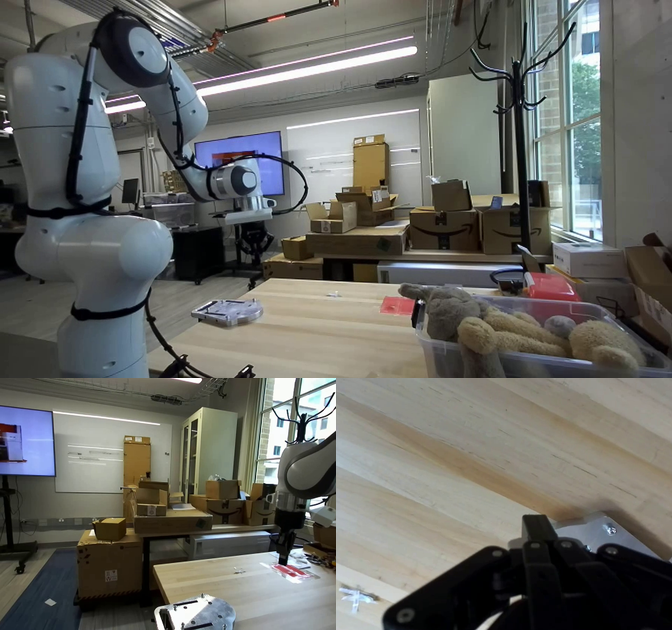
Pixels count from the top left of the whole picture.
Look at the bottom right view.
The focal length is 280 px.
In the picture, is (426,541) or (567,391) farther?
(426,541)

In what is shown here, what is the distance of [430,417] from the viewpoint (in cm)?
36.4

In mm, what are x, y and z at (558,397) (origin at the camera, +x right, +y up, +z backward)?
(69, 136, -359)

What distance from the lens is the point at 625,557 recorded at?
0.119 meters

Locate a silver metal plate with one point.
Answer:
(602, 532)

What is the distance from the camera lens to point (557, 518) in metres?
0.414

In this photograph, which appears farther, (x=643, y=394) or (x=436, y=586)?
(x=643, y=394)

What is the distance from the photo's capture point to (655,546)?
426 millimetres

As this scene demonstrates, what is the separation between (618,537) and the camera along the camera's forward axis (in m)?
0.399

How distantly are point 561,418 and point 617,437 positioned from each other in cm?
7.7

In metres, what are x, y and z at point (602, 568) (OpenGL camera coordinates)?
(0.036, -0.024, -0.104)

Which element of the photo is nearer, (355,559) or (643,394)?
(643,394)

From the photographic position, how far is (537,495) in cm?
40.6

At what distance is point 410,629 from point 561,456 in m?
0.344

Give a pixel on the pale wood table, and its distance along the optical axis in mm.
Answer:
(430, 483), 401 mm

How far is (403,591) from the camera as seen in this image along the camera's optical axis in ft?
1.501

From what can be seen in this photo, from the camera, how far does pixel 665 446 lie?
1.236ft

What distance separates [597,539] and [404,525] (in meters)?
0.289

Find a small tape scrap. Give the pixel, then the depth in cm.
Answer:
(357,596), 46.3 cm

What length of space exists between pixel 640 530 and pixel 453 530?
0.278 m
